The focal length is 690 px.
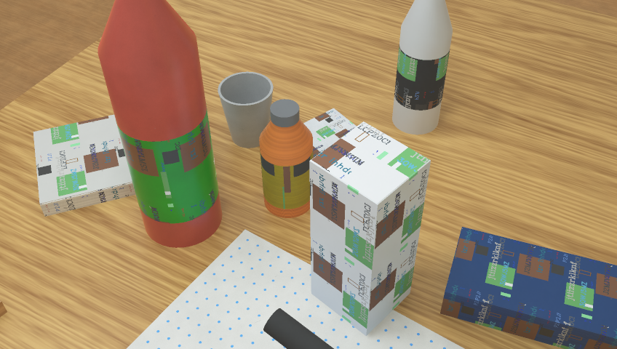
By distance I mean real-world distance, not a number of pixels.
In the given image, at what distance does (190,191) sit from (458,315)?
29.4 centimetres

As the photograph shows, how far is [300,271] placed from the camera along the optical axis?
722 mm

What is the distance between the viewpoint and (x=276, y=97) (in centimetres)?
93.4

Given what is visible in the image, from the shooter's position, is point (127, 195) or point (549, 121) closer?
point (127, 195)

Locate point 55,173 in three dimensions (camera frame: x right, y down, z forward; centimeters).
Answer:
(-29.6, -0.1, 80.4)

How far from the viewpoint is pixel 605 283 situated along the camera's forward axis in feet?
2.171

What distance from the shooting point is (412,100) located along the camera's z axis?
0.841 metres

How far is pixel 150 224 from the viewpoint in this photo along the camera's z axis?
73.6cm

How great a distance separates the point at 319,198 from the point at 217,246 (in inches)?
7.88

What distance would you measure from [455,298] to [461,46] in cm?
48.2

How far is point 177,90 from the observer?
0.610 metres

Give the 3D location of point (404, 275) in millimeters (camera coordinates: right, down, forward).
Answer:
(92, 97, 660)

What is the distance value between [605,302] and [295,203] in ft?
1.078

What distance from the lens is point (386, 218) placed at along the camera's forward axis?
560 mm

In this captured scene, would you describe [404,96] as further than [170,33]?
Yes

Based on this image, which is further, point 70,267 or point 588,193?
point 588,193

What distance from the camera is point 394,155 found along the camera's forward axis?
572mm
